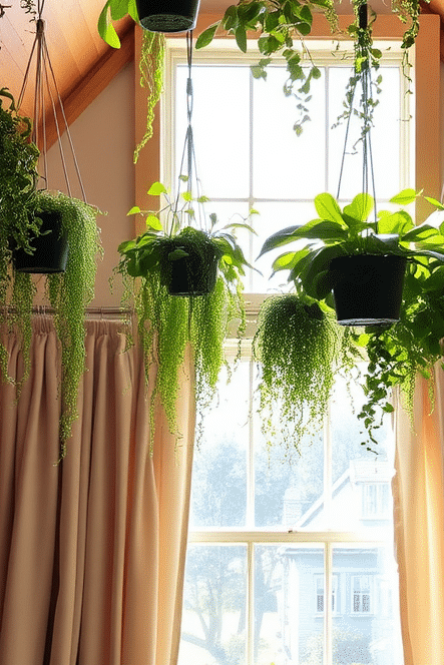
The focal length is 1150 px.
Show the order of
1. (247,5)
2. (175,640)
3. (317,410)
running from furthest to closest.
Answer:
(175,640), (317,410), (247,5)

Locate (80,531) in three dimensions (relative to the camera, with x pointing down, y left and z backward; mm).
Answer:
(680, 481, -3946)

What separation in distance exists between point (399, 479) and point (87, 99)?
180cm

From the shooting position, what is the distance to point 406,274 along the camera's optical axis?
2547 mm

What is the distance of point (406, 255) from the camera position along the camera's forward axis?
2.45 m

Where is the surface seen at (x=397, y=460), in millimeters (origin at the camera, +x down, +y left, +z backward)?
(454, -623, -4054)

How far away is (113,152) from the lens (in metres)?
4.37

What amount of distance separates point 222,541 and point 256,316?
2.77 ft

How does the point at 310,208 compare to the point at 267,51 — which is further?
the point at 310,208

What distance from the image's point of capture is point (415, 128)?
4.32 m

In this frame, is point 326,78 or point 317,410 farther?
point 326,78

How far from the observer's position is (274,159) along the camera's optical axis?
4533mm

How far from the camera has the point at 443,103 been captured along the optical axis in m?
4.38

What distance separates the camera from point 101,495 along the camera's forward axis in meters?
3.96

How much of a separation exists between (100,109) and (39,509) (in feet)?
4.92

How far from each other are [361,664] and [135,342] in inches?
57.9

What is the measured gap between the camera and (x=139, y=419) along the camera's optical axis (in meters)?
4.05

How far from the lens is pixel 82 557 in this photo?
13.0ft

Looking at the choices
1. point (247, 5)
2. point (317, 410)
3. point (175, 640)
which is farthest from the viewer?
point (175, 640)

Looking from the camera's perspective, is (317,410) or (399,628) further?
(399,628)

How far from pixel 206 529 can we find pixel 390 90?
6.04 ft

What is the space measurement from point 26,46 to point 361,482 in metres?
1.94

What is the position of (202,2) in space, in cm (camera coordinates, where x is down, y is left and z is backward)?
(-123, 7, -444)
